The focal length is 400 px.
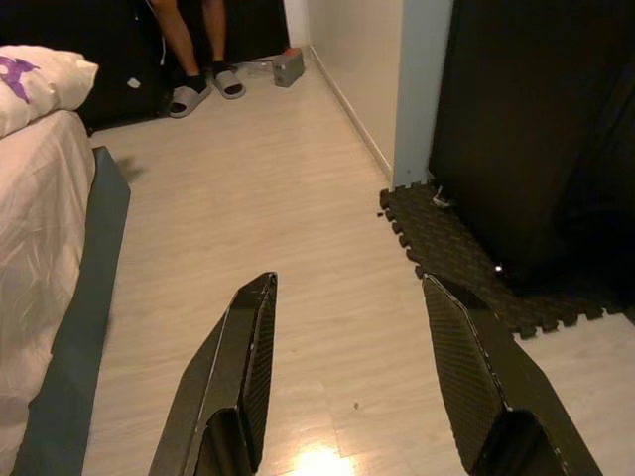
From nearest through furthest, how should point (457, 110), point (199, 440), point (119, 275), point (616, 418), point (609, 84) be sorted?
point (199, 440) → point (609, 84) → point (616, 418) → point (457, 110) → point (119, 275)

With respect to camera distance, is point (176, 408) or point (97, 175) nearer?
point (176, 408)

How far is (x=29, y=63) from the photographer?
104.6 cm

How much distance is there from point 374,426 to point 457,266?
448 millimetres

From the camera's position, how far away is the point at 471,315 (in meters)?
0.086

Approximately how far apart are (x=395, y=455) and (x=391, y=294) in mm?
371

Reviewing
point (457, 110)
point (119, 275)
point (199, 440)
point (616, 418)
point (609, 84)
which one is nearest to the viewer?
point (199, 440)

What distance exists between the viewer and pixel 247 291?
0.330ft

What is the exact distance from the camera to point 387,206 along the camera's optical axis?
4.081 feet

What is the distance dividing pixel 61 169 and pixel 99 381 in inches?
20.15

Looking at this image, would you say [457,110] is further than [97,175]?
No

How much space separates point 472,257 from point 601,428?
437 millimetres

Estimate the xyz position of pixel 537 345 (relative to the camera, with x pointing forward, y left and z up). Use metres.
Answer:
(0.903, -0.483, -0.242)

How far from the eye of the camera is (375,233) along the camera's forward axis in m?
1.188

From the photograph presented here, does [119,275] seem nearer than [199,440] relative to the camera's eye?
No

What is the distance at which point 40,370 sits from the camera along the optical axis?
741 mm

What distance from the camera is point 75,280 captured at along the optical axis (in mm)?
901

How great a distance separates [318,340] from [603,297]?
26.02 inches

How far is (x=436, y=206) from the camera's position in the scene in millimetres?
1197

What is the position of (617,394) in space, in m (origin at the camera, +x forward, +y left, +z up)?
(0.822, -0.597, -0.315)

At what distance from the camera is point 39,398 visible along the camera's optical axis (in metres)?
0.752

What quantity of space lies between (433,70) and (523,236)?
17.98 inches

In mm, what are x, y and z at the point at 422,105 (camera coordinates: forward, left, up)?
(1076, -274, 342)
